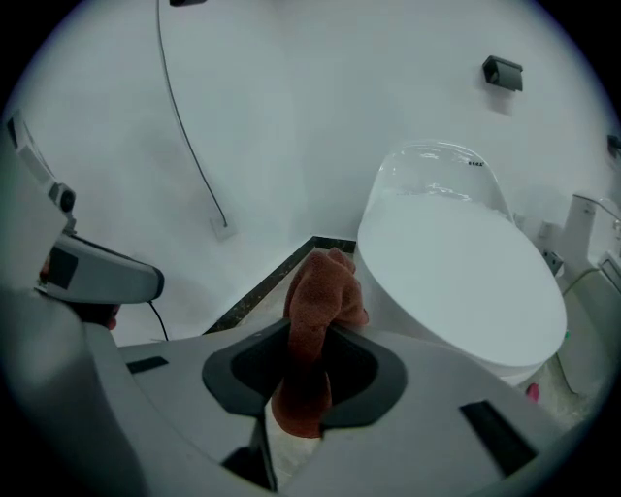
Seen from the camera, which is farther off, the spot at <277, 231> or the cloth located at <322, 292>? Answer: The spot at <277, 231>
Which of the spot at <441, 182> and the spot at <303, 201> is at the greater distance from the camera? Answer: The spot at <303, 201>
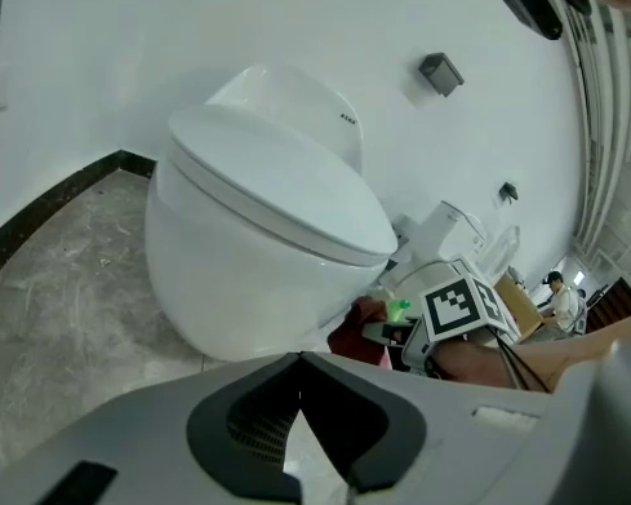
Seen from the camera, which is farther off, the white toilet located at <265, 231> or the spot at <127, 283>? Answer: The spot at <127, 283>
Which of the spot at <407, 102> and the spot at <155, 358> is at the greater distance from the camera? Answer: The spot at <407, 102>
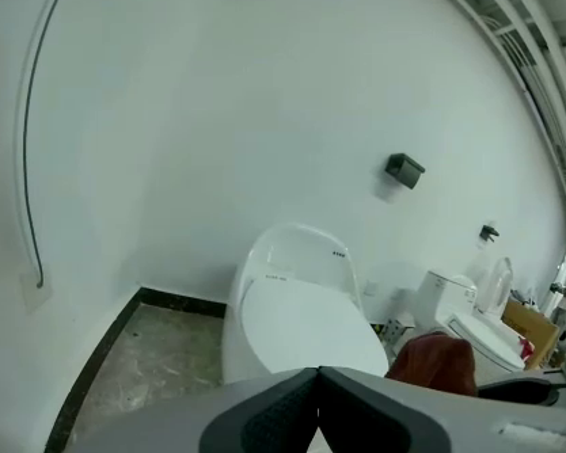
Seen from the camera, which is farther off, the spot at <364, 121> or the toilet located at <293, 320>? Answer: The spot at <364, 121>
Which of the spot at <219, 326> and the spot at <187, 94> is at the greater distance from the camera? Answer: The spot at <219, 326>
